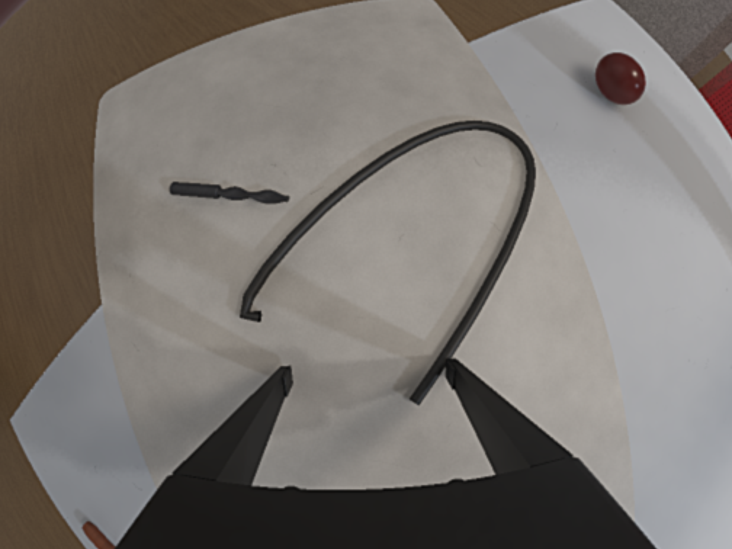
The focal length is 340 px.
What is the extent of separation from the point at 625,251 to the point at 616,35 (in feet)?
0.829

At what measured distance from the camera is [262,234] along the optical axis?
0.165 metres

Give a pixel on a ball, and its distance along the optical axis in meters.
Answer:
[620, 79], 0.163 meters

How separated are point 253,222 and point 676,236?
0.957 feet

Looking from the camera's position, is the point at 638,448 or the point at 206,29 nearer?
the point at 638,448

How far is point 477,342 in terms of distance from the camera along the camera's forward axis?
159mm

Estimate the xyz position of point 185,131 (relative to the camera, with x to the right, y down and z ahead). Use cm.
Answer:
(-11.2, -8.8, 17.5)

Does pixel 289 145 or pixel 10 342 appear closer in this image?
pixel 289 145

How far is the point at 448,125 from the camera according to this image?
174 millimetres

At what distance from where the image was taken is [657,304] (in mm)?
167

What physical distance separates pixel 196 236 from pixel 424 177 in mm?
126

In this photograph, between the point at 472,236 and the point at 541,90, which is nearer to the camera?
the point at 472,236

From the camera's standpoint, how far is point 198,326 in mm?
156

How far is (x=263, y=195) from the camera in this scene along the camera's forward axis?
163mm

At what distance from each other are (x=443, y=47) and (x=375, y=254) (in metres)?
0.158

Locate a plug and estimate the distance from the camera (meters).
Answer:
(98,538), 0.120 meters

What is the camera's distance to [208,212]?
0.166 meters

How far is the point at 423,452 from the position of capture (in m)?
0.149

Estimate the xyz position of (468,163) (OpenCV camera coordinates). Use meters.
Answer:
(0.057, -0.062, 0.177)
